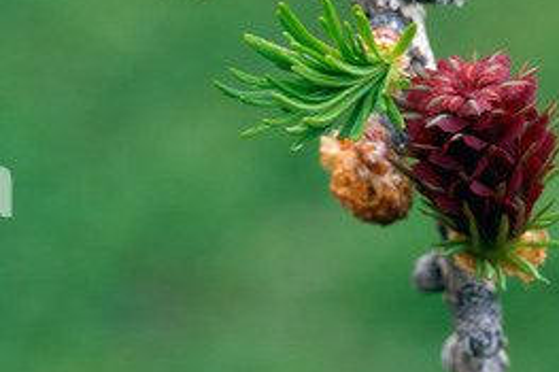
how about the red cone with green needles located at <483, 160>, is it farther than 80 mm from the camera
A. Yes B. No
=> A
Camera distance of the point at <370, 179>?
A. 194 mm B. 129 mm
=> A
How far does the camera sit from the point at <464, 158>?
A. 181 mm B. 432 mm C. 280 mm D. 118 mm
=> A
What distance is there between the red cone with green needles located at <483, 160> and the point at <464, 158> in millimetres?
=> 3 mm
